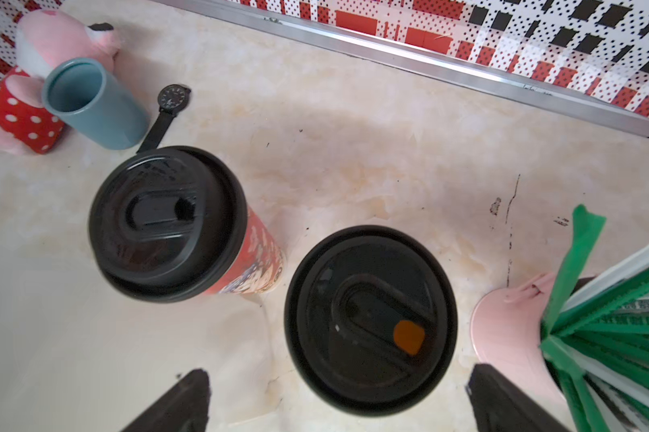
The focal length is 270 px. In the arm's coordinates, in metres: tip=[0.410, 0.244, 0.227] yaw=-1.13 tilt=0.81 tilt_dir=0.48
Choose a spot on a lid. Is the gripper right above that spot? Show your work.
Lid: at (371, 322)
Where the gripper would land: (342, 379)
Offset right in the picture ~ 0.013 m
Offset up in the picture ~ 0.024 m
Picture right, in the arm's axes = (cos(yaw), sin(yaw)) = (cos(-1.13), sin(-1.13)) = (0.427, -0.904)
Picture up, in the arm's axes = (-sin(yaw), cos(yaw)) = (0.904, 0.427)
Move = offset right * picture right + offset up * picture up = 0.013 * (0.427, -0.904) + 0.024 * (0.904, 0.427) = (0.027, -0.002) m
Target = tip + move = (0.410, 0.244) + (0.027, -0.002) = (0.437, 0.242) m
Distance to move = sqrt(0.027**2 + (-0.002)**2) = 0.027 m
Lined up (within 0.02 m)? 0.027 >= 0.02, so no
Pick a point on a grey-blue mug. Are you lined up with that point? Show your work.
Grey-blue mug: at (100, 109)
Where the gripper would land: (342, 379)
Offset right in the picture ~ -0.286 m
Offset up in the picture ~ 0.251 m
Picture right, in the arm's axes = (cos(yaw), sin(yaw)) = (cos(-1.13), sin(-1.13)) = (0.427, -0.904)
Picture up, in the arm's axes = (-sin(yaw), cos(yaw)) = (0.904, 0.427)
Move = offset right * picture right + offset up * picture up = -0.286 * (0.427, -0.904) + 0.251 * (0.904, 0.427) = (0.105, 0.366) m
Target = tip + move = (0.410, 0.244) + (0.105, 0.366) = (0.515, 0.610) m
Distance to move = sqrt(0.105**2 + 0.366**2) = 0.381 m
Lined up (within 0.02 m)? 0.381 >= 0.02, so no
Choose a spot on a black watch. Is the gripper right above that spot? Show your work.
Black watch: at (175, 94)
Where the gripper would land: (342, 379)
Offset right in the picture ~ -0.244 m
Offset up in the picture ~ 0.324 m
Picture right, in the arm's axes = (cos(yaw), sin(yaw)) = (cos(-1.13), sin(-1.13)) = (0.427, -0.904)
Picture up, in the arm's axes = (-sin(yaw), cos(yaw)) = (0.904, 0.427)
Move = offset right * picture right + offset up * picture up = -0.244 * (0.427, -0.904) + 0.324 * (0.904, 0.427) = (0.189, 0.359) m
Target = tip + move = (0.410, 0.244) + (0.189, 0.359) = (0.599, 0.603) m
Distance to move = sqrt(0.189**2 + 0.359**2) = 0.406 m
Lined up (within 0.02 m)? 0.406 >= 0.02, so no
